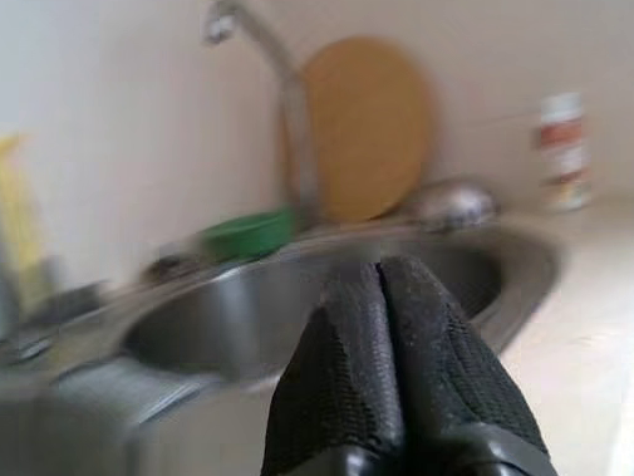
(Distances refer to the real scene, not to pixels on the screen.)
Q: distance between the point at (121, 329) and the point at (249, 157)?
39.7 cm.
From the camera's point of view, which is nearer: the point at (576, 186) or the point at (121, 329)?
The point at (121, 329).
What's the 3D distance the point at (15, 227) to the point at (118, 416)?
26.7 cm.
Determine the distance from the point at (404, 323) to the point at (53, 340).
46.5 cm.
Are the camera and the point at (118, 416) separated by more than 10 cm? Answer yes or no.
Yes.
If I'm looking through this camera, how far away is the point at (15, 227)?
48.0 cm.
